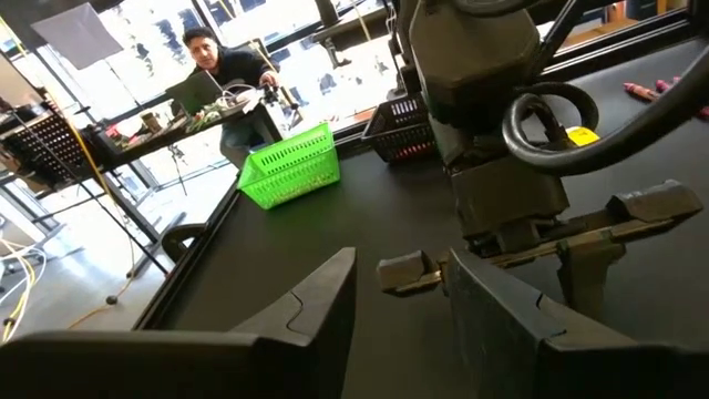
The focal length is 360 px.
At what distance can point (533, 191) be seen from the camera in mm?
167

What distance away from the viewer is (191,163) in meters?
3.406

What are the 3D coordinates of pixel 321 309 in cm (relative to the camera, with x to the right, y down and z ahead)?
(-0.7, 2.0, 6.9)

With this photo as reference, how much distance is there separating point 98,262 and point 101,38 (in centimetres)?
175.7

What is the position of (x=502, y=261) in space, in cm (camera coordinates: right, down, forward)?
(8.1, 3.3, 20.1)

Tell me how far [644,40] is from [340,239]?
19.09 inches

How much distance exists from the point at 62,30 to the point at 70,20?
0.326 feet

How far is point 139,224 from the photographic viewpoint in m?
2.564

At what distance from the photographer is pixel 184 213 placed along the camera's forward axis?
9.721 feet

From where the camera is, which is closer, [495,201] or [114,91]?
[495,201]

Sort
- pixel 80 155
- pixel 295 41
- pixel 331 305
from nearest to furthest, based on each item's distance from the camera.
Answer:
pixel 331 305 < pixel 80 155 < pixel 295 41

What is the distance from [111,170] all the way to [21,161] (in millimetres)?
431

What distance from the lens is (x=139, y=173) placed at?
340.0 centimetres

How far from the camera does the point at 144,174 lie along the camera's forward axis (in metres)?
3.433

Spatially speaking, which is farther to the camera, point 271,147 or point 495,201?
point 271,147

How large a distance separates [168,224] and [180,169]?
745mm

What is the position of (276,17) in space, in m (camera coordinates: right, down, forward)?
(-0.643, -1.469, 2.813)

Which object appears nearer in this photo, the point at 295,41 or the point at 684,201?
the point at 684,201

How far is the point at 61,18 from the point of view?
2540 millimetres

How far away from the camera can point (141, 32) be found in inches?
111.69

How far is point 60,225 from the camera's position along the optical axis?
315.7 cm

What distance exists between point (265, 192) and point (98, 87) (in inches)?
131.41

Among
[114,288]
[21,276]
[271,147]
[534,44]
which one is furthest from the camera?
[21,276]
